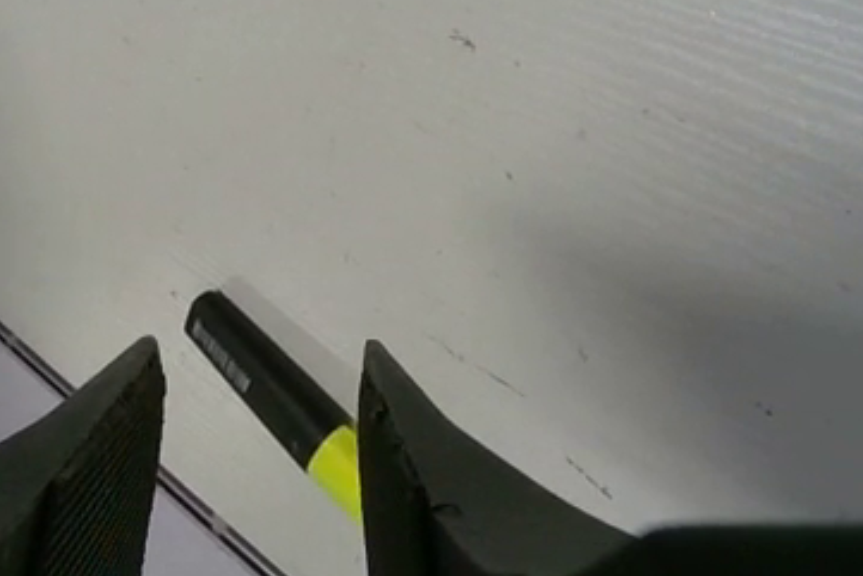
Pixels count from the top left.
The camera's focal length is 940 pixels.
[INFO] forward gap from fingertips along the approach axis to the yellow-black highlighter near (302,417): 80 mm
